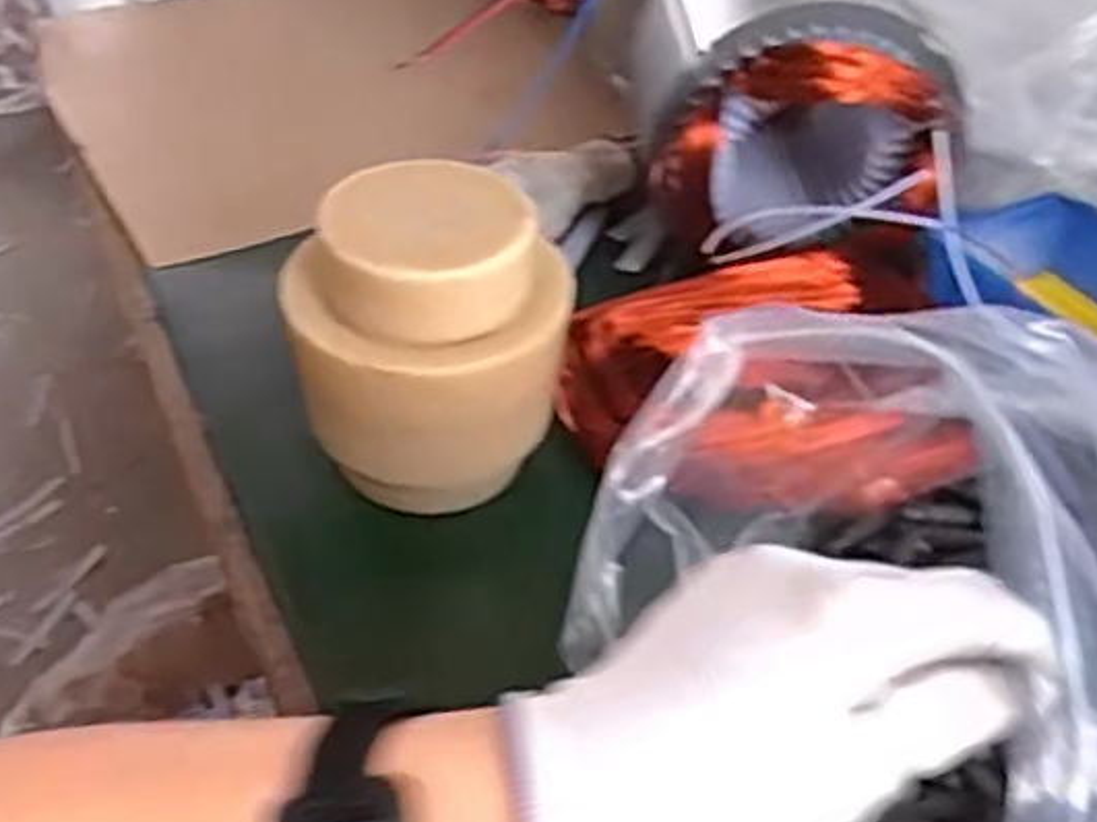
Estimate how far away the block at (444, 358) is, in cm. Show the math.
Edge pixels: (424, 158), (424, 516)
Physical span: about 15.0 cm
Span in pixels = 516 - 158 = 358 px
Focal length: about 1210 px
Depth = focal length * physical span / span in pixels = 1210 * 15.0 / 358 = 50.7 cm
